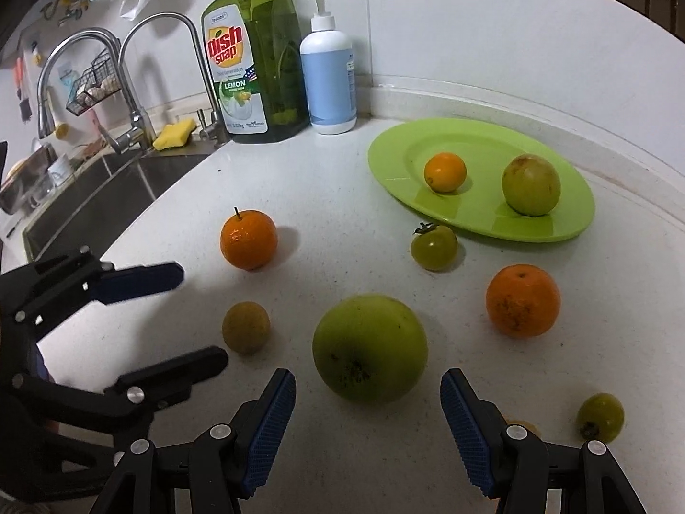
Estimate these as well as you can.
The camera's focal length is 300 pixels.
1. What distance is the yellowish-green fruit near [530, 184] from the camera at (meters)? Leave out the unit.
0.182
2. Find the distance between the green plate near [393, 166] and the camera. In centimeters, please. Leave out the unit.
24.1
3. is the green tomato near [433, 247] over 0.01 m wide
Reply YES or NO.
YES
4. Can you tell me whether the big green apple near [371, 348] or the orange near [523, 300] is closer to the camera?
big green apple
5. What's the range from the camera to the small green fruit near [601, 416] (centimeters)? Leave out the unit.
10.0
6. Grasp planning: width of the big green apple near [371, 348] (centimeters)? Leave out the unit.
4.8
